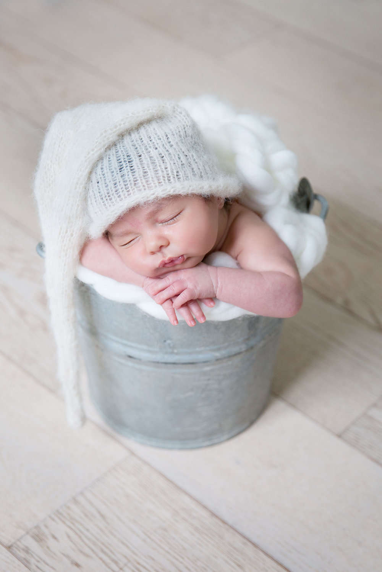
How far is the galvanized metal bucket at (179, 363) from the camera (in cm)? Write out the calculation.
Opposite edges: (79, 332), (280, 332)
True size ≈ 29.0 cm
Size in pixels = 280 - 79 = 201 px
Focal length ≈ 610 px
Depth = focal length · true size / size in pixels = 610 · 29.0 / 201 = 88.0 cm
